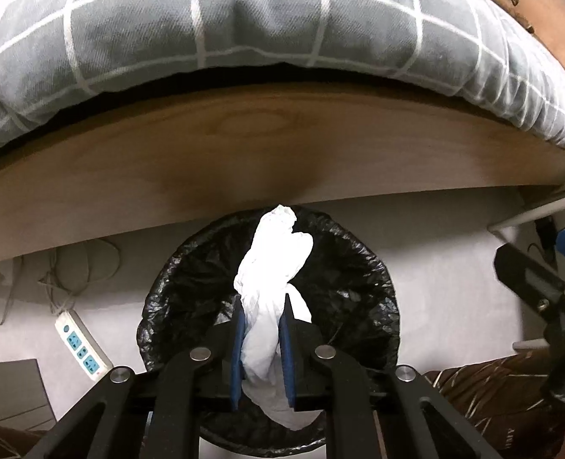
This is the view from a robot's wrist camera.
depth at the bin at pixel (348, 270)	11.9 inches
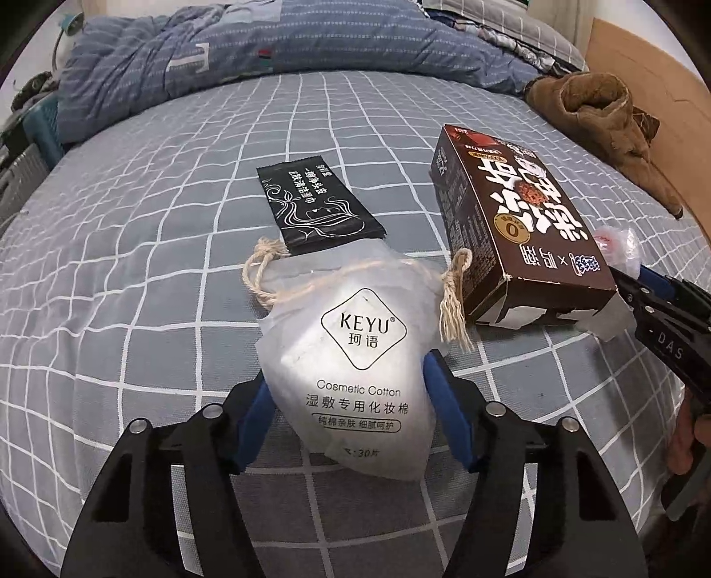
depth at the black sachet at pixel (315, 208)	7.1 inches
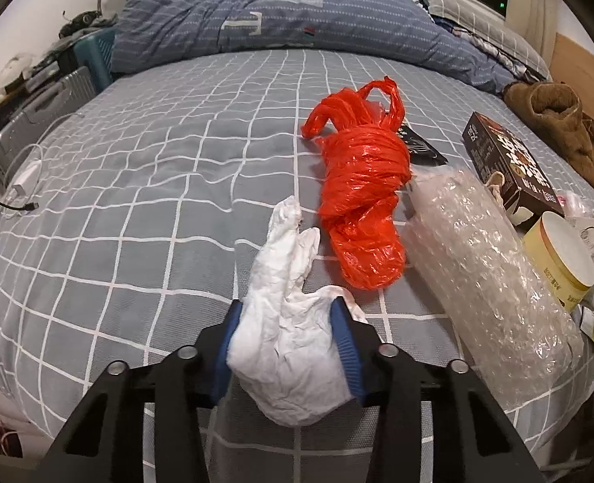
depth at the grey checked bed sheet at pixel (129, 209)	6.7 inches
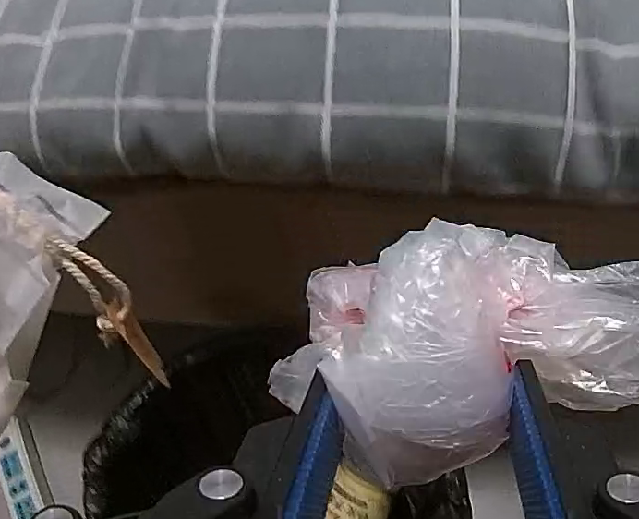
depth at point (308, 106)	8.8 inches
